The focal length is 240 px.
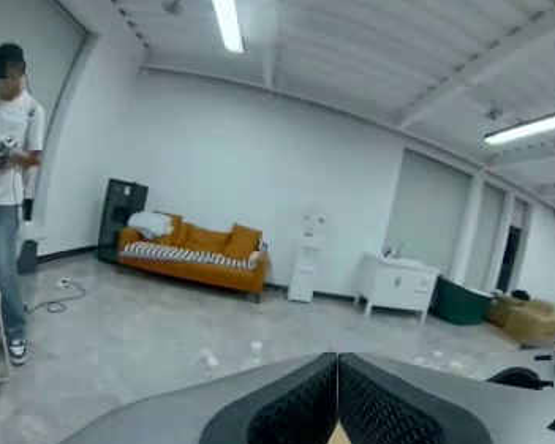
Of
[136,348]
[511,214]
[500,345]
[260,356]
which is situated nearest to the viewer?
[136,348]

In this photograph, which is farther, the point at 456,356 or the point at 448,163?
the point at 448,163

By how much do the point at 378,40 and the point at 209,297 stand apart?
3.137 metres

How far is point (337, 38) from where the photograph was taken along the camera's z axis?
6.670ft

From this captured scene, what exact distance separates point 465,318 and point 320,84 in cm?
402.7

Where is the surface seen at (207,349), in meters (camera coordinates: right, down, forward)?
(-0.529, 0.903, 1.604)

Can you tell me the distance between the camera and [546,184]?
274.2cm

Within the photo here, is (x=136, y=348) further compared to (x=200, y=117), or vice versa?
(x=200, y=117)

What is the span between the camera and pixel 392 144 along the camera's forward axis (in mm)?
3228

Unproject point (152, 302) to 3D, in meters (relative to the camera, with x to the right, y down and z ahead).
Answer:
(-1.200, 0.735, 2.151)

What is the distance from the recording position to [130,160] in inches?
127.90

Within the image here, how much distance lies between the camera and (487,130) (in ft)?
7.857

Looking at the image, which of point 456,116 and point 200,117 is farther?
point 200,117

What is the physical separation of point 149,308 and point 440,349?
9.549ft

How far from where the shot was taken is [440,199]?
334.6 centimetres

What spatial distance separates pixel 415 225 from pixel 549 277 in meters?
4.092

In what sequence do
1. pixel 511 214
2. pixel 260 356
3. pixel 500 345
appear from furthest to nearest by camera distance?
pixel 511 214
pixel 500 345
pixel 260 356

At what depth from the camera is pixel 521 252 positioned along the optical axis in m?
3.248

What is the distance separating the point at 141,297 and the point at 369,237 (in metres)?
2.914

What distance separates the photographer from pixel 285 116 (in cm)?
322.2

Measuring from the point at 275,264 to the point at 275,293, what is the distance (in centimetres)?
39.1

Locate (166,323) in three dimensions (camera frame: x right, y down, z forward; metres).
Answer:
(-0.932, 0.806, 1.853)

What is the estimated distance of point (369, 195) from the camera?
3260 mm
